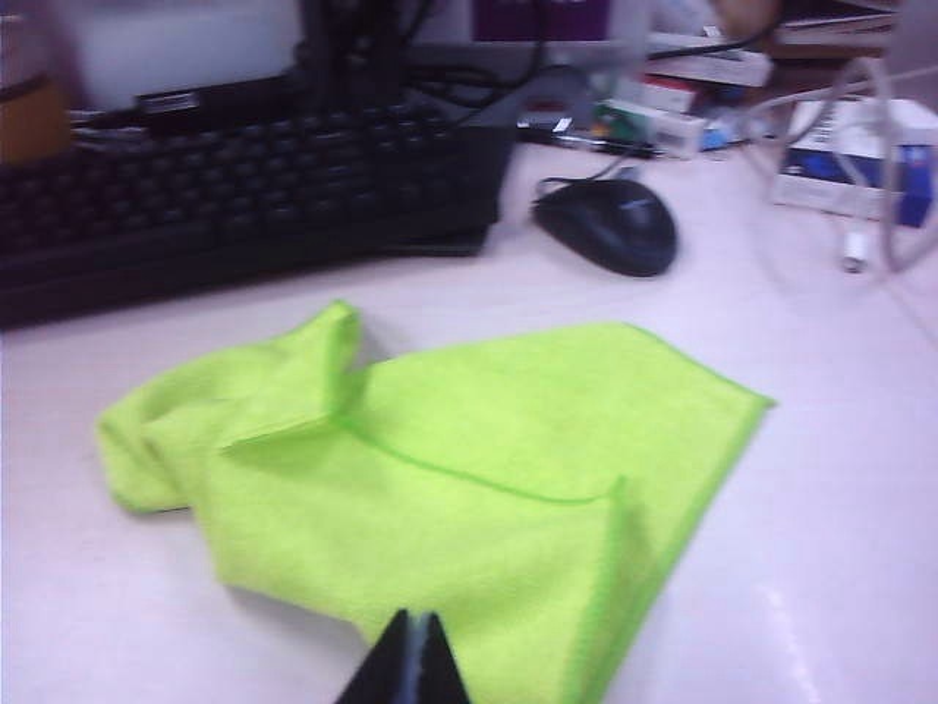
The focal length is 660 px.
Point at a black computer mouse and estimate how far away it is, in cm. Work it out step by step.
Pixel: (613, 220)
Opposite edges: (554, 191), (675, 252)
Apparent span = √((675 − 554)² + (252 − 191)²) = 136 px
Physical span ≈ 8.7 cm
Distance from the camera = focal length × physical span ÷ apparent span = 660 × 8.7 ÷ 136 = 42.2 cm
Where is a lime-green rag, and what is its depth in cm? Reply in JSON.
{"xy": [516, 487], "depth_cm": 25.8}
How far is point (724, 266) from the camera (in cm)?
40.4
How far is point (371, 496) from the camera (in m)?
0.242
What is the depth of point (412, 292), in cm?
39.0
